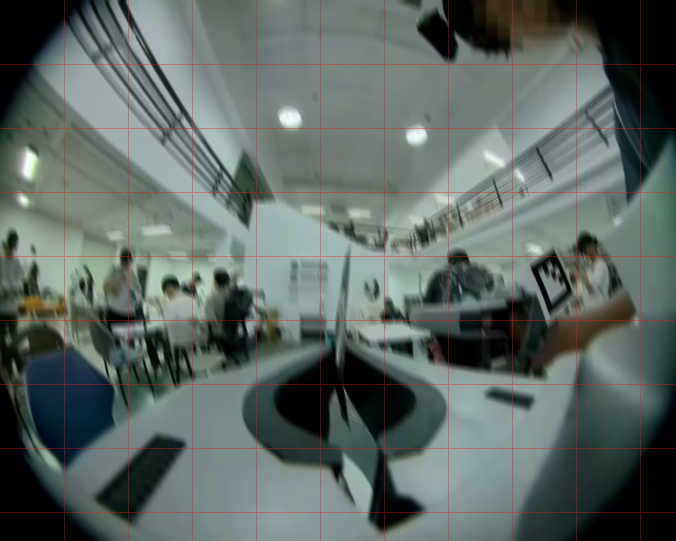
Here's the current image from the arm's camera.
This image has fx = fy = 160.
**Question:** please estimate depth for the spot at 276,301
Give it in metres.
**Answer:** 4.31 m

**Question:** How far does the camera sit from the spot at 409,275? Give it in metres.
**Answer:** 7.49 m

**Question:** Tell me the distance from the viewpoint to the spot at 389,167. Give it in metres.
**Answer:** 6.32 m

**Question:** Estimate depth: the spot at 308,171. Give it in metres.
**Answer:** 6.87 m

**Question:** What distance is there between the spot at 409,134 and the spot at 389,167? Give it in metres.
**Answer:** 2.73 m

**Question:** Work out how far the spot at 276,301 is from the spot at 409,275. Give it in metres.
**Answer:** 6.16 m

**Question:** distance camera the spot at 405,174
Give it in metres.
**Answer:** 6.64 m

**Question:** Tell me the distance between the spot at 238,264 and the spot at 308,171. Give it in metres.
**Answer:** 5.66 m

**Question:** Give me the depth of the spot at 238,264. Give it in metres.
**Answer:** 7.11 m

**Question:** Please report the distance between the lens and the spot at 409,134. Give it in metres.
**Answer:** 3.66 m

